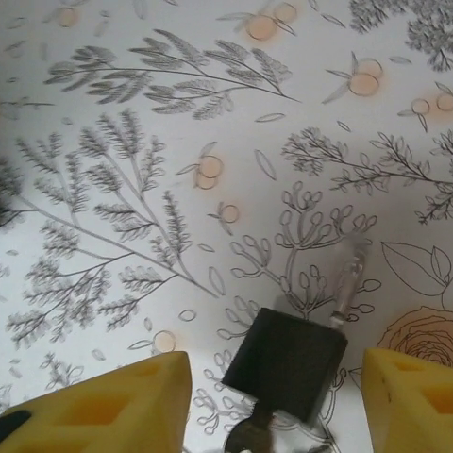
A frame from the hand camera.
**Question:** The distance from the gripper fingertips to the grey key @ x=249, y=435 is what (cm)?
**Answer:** 4.0 cm

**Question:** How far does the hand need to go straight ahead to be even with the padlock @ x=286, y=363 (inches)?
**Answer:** 0.4 in

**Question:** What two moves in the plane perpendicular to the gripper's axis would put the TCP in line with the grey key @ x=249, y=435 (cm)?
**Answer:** left 0.8 cm; down 3.8 cm

